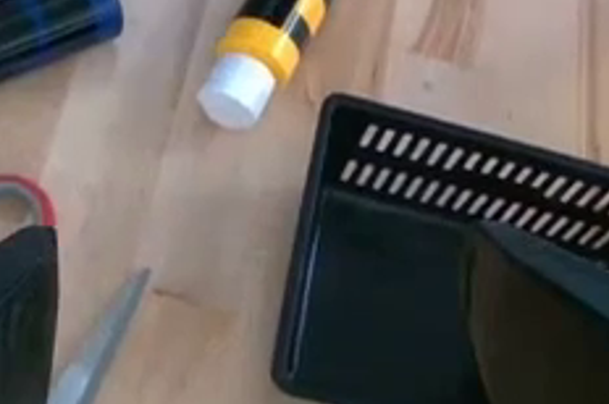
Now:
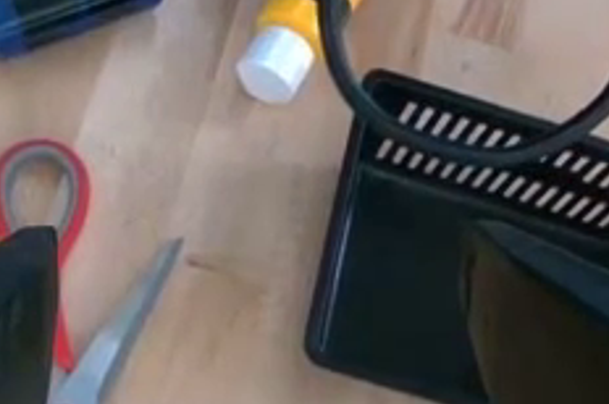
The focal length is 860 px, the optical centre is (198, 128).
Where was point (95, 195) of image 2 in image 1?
[60, 229]
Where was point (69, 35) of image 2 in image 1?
[29, 69]
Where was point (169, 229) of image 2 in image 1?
[135, 260]
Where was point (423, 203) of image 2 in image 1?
[390, 223]
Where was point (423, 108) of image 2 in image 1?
[384, 130]
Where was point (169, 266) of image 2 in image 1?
[136, 297]
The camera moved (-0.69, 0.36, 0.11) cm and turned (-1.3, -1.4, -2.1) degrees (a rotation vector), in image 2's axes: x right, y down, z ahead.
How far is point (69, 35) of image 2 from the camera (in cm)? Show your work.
Match in image 1: (29, 69)
Lens distortion: small
Corrected for the turn = (29, 69) rotated by (1.3, 1.4, 2.1) degrees = (53, 44)
Parallax in x = 53 - 69 = -16 px
Pixels from centre = 53 - 198 = -145 px
Depth = (focal length * move right - pixels from centre * move ahead) / parallax = (860 * (-0.69) - (-145) * 0.11) / (-16) = (-593.4 - (-15.95)) / (-16) = -577.45 / (-16) = 36.1 cm
